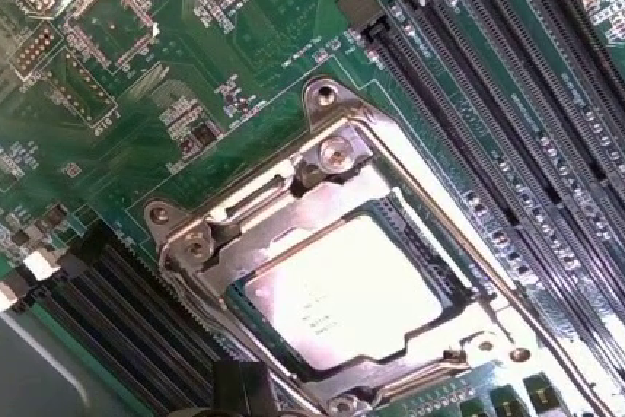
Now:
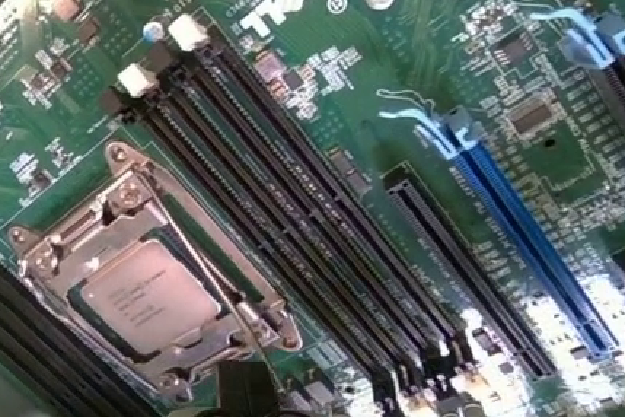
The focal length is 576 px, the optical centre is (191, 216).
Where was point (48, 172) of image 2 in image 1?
[215, 125]
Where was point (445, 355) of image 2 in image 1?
out of view
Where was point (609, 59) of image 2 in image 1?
out of view
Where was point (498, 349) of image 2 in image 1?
out of view
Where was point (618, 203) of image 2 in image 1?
out of view
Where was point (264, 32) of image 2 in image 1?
out of view
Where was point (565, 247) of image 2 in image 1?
out of view
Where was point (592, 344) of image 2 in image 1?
out of view
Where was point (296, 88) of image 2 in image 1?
out of view
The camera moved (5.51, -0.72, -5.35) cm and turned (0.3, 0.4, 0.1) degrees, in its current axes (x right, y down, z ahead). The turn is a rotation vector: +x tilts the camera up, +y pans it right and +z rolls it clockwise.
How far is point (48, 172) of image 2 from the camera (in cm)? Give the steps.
Match in image 1: (215, 125)
Lens distortion: small
Corrected for the turn = (215, 125) rotated by (-0.3, -0.4, -0.1) degrees = (211, 128)
Disparity in x = 211 - 48 = 163 px
Pixels from centre = 211 - 191 = 20 px
Depth = (focal length * move right - pixels from centre * move ahead) / disparity = (576 * 5.51 - 20 * (-5.35)) / 163 = (3173.76 - (-107)) / 163 = 3280.76 / 163 = 20.1 cm
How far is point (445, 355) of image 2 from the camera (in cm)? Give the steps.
Match in image 1: out of view, so can't triangulate
Estimated depth: about 19.9 cm
